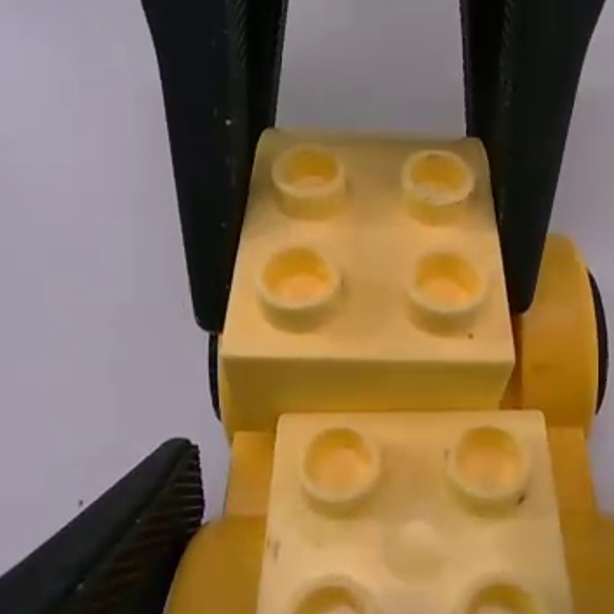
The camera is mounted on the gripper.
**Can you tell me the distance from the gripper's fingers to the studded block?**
0.9in

